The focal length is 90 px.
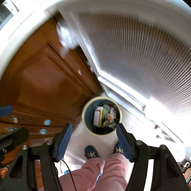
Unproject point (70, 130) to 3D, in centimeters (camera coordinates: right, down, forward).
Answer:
(-3.1, 4.3, 10.3)

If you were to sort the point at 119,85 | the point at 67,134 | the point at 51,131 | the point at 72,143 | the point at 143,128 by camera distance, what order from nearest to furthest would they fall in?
the point at 67,134
the point at 119,85
the point at 51,131
the point at 143,128
the point at 72,143

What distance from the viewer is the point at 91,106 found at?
0.567 meters

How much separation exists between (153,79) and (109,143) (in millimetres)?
646

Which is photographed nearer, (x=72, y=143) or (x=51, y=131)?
(x=51, y=131)

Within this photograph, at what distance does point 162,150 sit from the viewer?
0.055 metres

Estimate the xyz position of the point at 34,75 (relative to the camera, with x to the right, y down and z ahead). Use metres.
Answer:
(-0.176, -0.062, 0.214)

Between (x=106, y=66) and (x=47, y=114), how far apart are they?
31.4 cm

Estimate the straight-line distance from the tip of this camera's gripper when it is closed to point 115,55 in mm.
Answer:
174

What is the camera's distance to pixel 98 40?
19.1 centimetres

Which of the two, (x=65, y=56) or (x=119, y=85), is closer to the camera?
(x=65, y=56)

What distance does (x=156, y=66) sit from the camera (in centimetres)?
13.8

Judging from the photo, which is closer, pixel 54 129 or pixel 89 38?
pixel 89 38

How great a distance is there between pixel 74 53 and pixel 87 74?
0.504ft

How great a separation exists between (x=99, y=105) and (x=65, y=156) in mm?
599

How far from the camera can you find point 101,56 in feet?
0.843

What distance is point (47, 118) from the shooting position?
369 millimetres

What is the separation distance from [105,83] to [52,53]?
0.244m

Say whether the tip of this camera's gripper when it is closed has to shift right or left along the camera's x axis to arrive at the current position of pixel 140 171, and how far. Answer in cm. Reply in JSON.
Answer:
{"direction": "right", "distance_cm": 3.3}

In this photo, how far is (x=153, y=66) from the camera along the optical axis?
145 millimetres

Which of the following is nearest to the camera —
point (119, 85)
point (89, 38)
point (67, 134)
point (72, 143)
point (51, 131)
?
point (67, 134)

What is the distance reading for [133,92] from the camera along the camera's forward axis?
0.983 ft

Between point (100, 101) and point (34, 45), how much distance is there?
0.498 metres

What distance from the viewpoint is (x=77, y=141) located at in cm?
71.4

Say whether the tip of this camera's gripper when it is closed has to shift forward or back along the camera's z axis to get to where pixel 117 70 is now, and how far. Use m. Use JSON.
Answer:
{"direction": "forward", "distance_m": 0.137}

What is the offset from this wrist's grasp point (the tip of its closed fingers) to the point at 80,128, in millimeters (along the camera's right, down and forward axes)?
(-128, 241, 622)

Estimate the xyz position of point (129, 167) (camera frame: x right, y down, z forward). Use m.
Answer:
(0.273, 0.560, 0.500)
